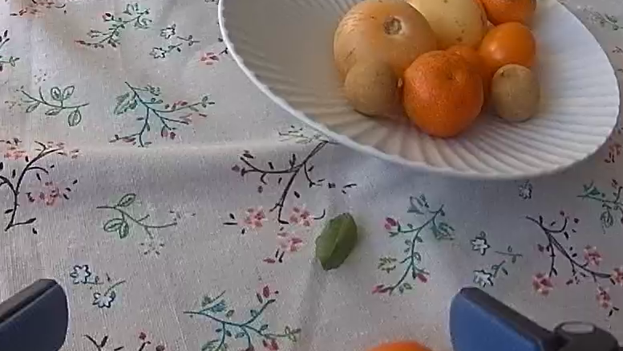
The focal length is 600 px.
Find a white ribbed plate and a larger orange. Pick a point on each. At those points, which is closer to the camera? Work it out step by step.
White ribbed plate: pixel (284, 2), depth ≈ 31.4 cm
Larger orange: pixel (444, 96), depth ≈ 24.6 cm
Compare the depths: 24.6 < 31.4
Answer: larger orange
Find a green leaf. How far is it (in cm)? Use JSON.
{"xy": [337, 238], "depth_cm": 24.6}
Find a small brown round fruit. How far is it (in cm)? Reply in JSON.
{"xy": [515, 89], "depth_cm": 26.2}
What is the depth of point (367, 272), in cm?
24.1
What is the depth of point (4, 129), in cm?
27.5
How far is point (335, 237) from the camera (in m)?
0.24
